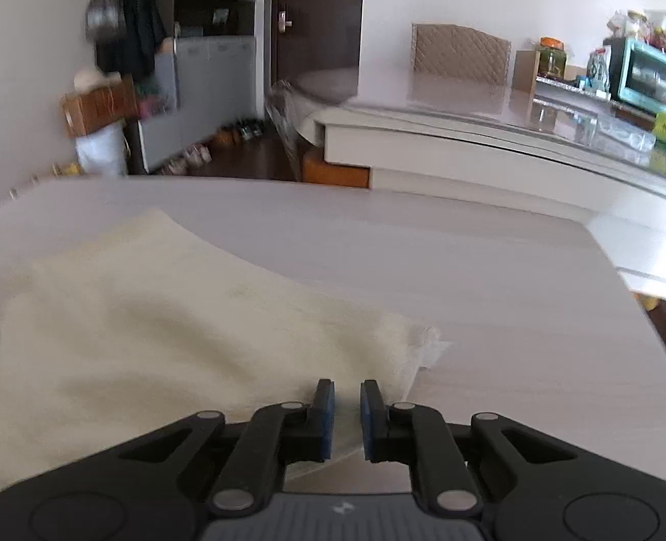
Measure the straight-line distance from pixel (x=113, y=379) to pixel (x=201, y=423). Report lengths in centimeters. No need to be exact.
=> Around 10 centimeters
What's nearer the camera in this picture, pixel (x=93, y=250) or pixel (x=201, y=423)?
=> Pixel (x=201, y=423)
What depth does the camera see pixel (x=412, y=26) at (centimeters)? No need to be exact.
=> Around 145 centimeters
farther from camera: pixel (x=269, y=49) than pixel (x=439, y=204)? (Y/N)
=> Y
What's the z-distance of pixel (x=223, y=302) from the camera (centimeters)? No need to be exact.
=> Around 18 centimeters
